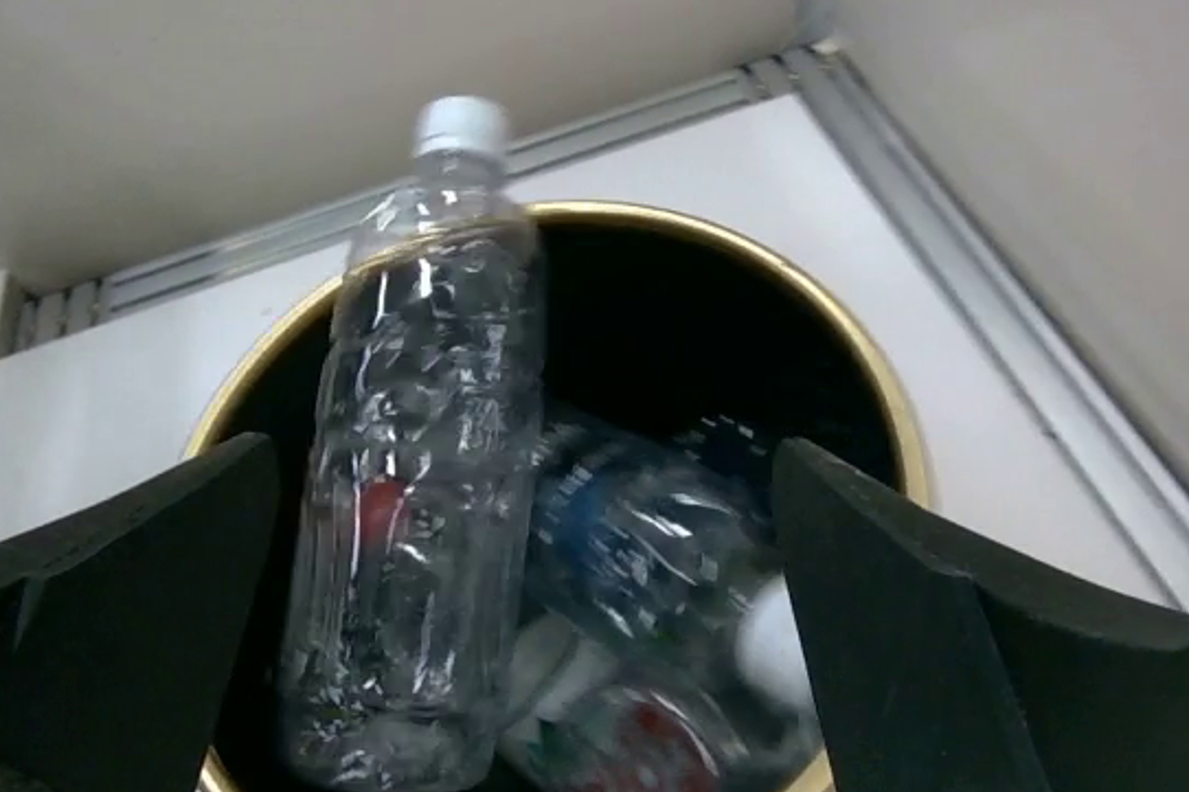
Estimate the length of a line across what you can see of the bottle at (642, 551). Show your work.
Physical size: about 8.3 cm
Edges: (606, 647), (680, 452)
Apparent size = sqrt((680 - 606)^2 + (647 - 452)^2) = 209 px
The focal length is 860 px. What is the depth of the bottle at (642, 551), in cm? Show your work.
Distance from the camera = focal length * physical size / apparent size = 860 * 8.3 / 209 = 34.2 cm
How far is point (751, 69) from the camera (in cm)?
74.7
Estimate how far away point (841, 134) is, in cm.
67.0
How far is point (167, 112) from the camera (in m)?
0.682
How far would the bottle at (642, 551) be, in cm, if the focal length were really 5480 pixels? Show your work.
Distance from the camera = focal length * physical size / apparent size = 5480 * 8.3 / 209 = 217.6 cm
